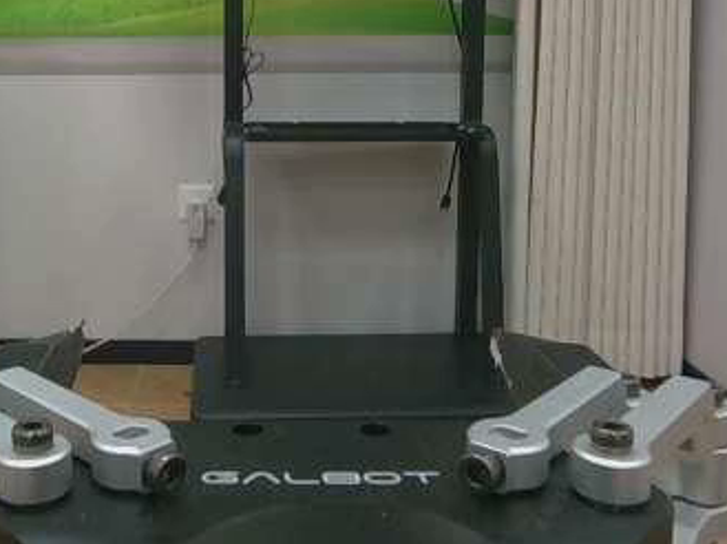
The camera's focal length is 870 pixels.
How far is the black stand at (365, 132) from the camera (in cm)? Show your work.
Real size: about 54.2 cm
Edges: (224, 132), (491, 132)
Size in the image = 491 - 224 = 267 px
Depth = focal length * real size / size in the image = 870 * 54.2 / 267 = 176.6 cm
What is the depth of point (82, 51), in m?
1.988
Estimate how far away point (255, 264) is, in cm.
204.8
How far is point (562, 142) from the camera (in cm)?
185.7
